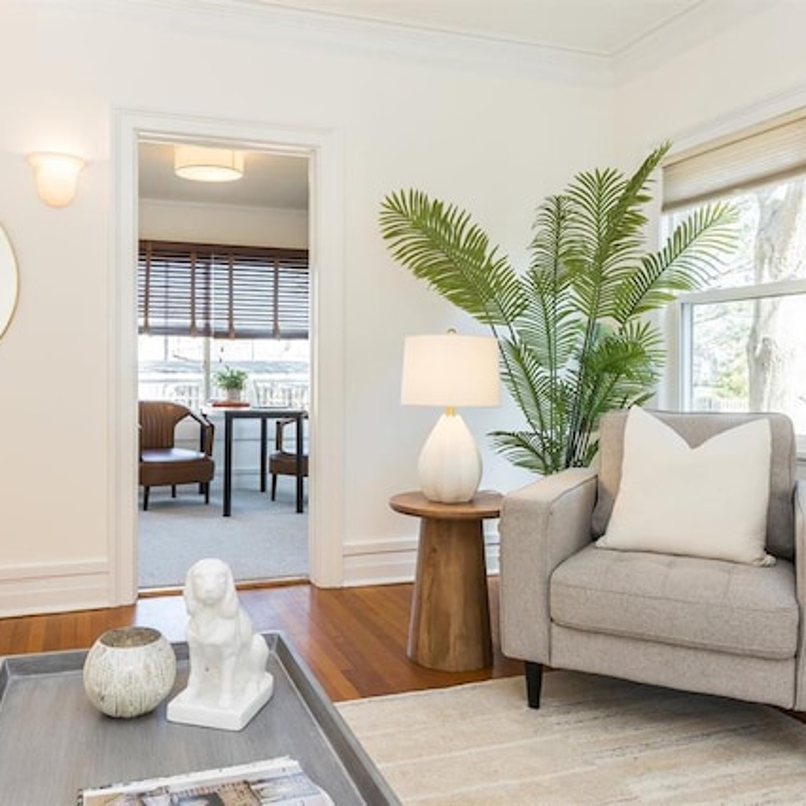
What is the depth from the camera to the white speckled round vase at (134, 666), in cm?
131.7
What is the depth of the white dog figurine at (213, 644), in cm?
134.9
